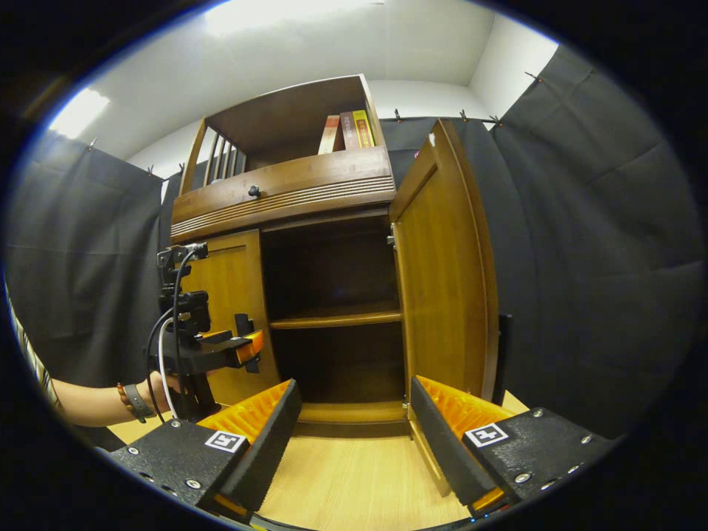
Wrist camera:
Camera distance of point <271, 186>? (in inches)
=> approximately 19 in
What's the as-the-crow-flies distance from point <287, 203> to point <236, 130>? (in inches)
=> approximately 26 in
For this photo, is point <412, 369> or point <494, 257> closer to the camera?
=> point <412, 369>
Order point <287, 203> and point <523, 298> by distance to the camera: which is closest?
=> point <287, 203>
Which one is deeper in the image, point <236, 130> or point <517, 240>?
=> point <517, 240>
